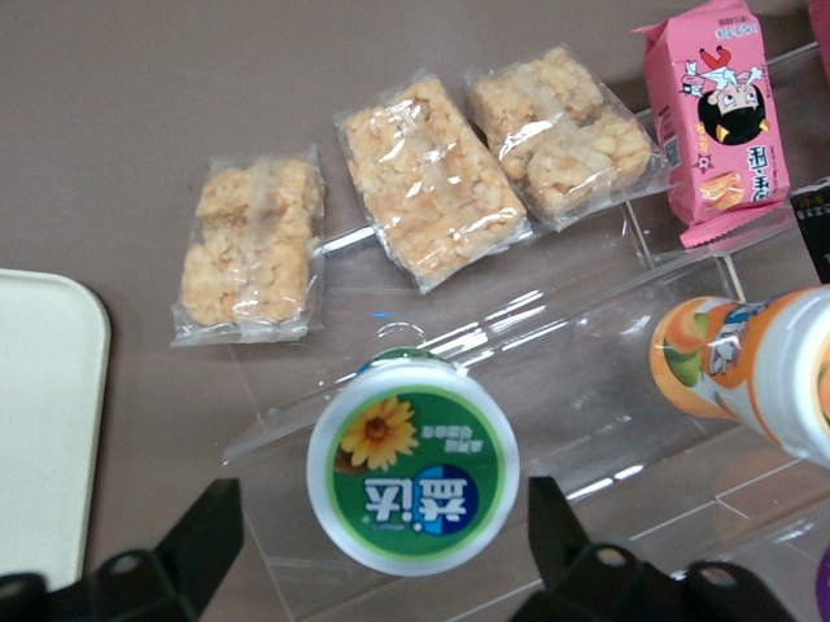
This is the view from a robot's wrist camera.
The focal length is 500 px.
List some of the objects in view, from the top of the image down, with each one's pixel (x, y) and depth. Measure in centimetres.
1. pink snack package: [710, 90]; 23.9 cm
2. wrapped rice cracker: [564, 143]; 25.4 cm
3. wrapped rice cracker: [437, 202]; 25.8 cm
4. wrapped rice cracker: [252, 272]; 24.1 cm
5. clear plastic tray: [558, 328]; 29.8 cm
6. white tray: [55, 332]; 28.7 cm
7. orange gum bottle: [764, 366]; 14.4 cm
8. green gum container: [414, 469]; 12.6 cm

